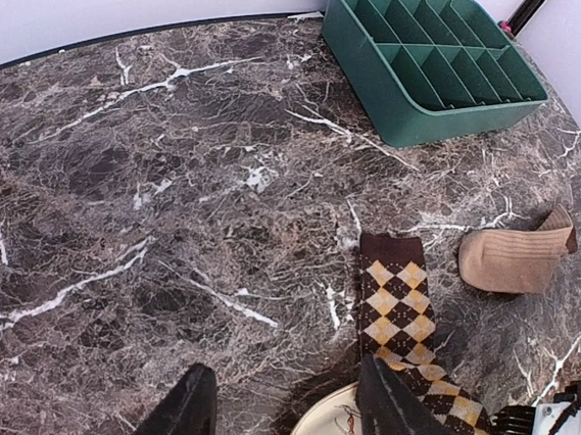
Hand placement for shoving the tan sock located at 500,260 toward the gripper: left or right side of it, from the camera's view?
right
If you counted objects on each side of the photo's vertical midline, which side's count, right or left, would leave out the tan sock located at 500,260?
left
To put the green plastic divided tray located at 435,73 dead centre, is aiming the camera a bit more to the right the correct fix?
yes
In standard image coordinates, is the x value of the green plastic divided tray located at 435,73 greater than half the image width?
yes
